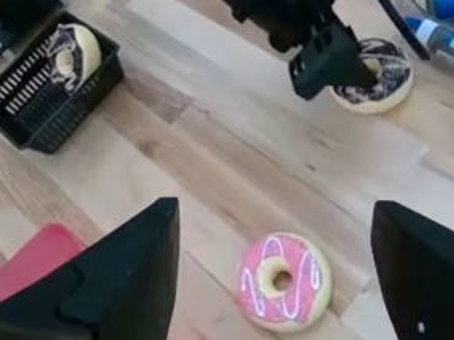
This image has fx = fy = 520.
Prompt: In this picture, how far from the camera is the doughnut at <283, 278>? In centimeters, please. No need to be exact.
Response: 44 centimeters

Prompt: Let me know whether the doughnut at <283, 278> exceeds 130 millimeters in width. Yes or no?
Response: No

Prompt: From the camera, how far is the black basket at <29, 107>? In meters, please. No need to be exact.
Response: 0.63 meters

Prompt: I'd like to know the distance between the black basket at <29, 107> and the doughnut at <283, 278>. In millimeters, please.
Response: 383 millimeters

